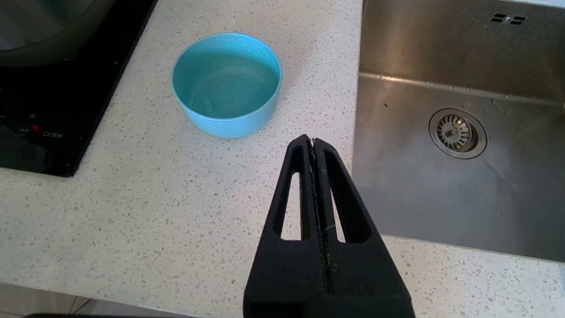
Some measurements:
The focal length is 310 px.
- depth to pixel 171,265 (inches): 12.0
- range to pixel 15,34 (inches): 13.9
- pixel 85,229 / pixel 289,71 distance (inches): 11.7
- est. distance pixel 15,34 to pixel 148,203 (inches): 9.9
- far object pixel 289,71 vs pixel 148,203: pixel 289,71
- pixel 85,229 depth value (inches): 12.5
- 3D dist pixel 171,265 to pixel 155,29 (inches): 12.9
- pixel 155,29 depth from viewpoint (inches): 17.4
